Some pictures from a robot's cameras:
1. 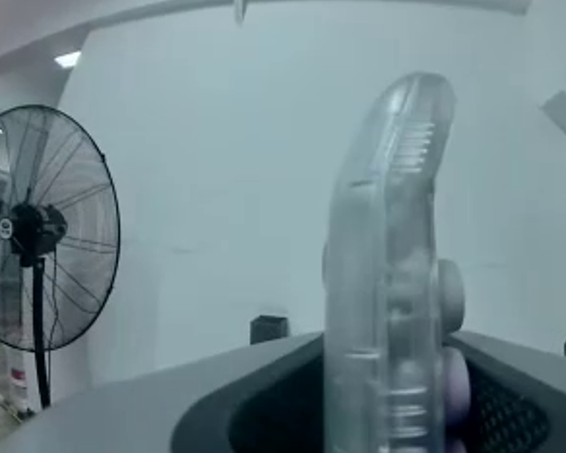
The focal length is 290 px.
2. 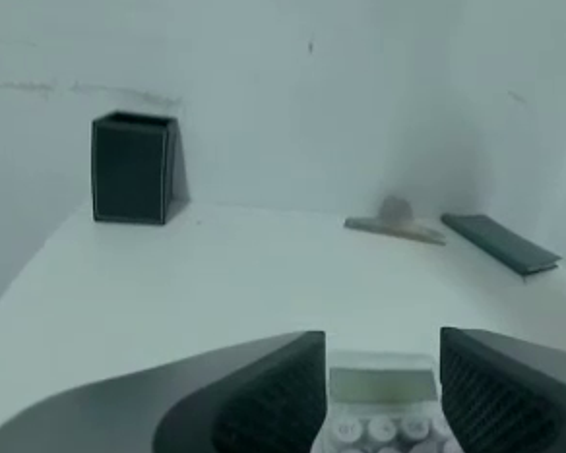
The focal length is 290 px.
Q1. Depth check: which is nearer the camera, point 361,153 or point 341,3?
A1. point 341,3

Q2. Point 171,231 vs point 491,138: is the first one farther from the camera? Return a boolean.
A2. false

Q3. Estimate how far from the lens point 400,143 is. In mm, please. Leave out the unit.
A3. 487

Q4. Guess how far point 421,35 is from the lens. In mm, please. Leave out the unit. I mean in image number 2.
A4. 403

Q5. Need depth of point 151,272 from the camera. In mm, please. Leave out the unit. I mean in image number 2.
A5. 318

